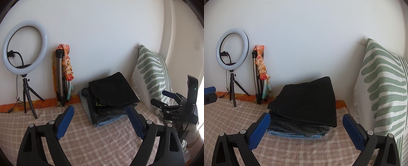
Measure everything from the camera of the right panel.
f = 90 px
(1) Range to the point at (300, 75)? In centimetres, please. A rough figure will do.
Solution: 47cm
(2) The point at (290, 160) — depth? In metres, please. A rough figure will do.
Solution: 0.21m
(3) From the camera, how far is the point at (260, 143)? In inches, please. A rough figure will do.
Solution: 10in
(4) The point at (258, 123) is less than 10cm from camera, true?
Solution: yes
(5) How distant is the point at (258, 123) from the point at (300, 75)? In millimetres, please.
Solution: 406mm
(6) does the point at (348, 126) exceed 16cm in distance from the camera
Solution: no
